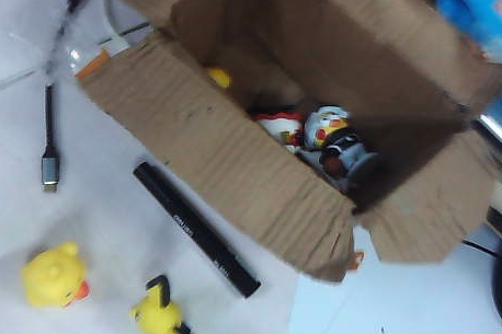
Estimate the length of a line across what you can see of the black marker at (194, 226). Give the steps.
Real span ≈ 13.8 cm
Endpoints: (139, 166), (253, 291)
Span in pixels = √((253 − 139)² + (291 − 166)²) = 169 px
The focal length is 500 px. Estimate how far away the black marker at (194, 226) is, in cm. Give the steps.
Depth = focal length × real span ÷ span in pixels = 500 × 13.8 ÷ 169 = 40.8 cm
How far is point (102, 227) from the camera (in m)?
0.393
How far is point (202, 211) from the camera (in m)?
0.422
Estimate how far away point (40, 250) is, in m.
0.373
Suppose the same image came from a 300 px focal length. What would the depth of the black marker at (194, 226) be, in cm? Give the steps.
Depth = focal length × real span ÷ span in pixels = 300 × 13.8 ÷ 169 = 24.5 cm
